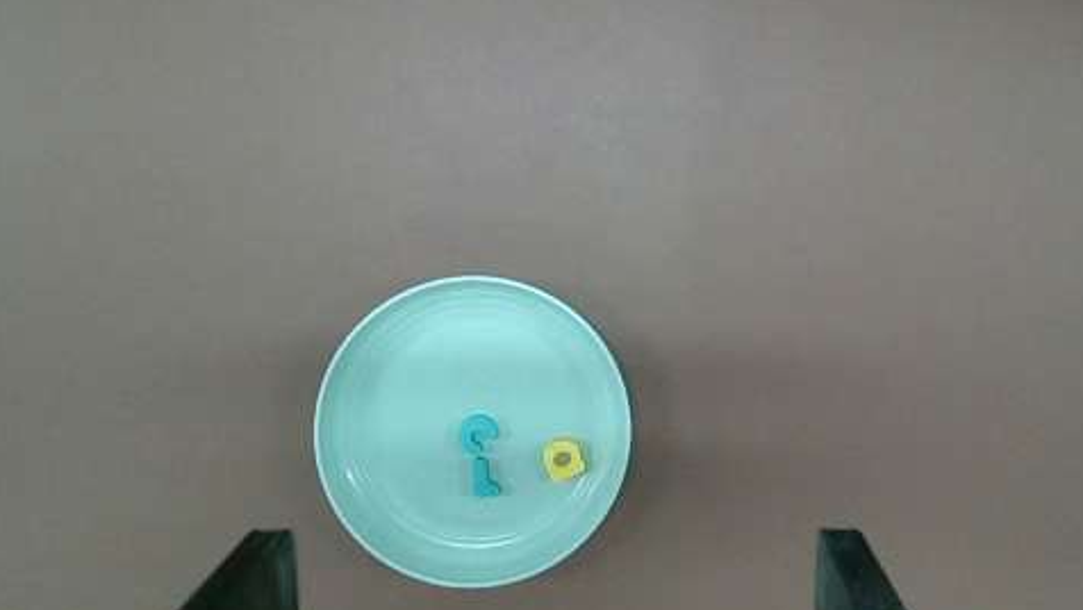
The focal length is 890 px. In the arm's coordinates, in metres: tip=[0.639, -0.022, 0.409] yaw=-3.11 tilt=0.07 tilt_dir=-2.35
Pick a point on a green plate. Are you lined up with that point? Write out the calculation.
Green plate: pixel (392, 444)
Spot straight below the gripper: (569, 283)
Offset right in the picture ≈ -0.117 m
Offset up in the picture ≈ -0.100 m
Picture right, in the arm's axes = (cos(yaw), sin(yaw)) = (cos(-3.11), sin(-3.11)) = (-1.000, -0.032)
Picture up, in the arm's axes = (-sin(yaw), cos(yaw)) = (0.032, -1.000)
Move = offset right · picture right + offset up · picture up = -0.117 · (-1.000, -0.032) + (-0.100) · (0.032, -1.000) = (0.114, 0.104) m
New position = tip + move = (0.639, -0.022) + (0.114, 0.104) = (0.753, 0.082) m
Length of the move = √(0.114² + 0.104²) = 0.154 m
Lined up (within 0.02 m)? 0.154 ≥ 0.02, so no
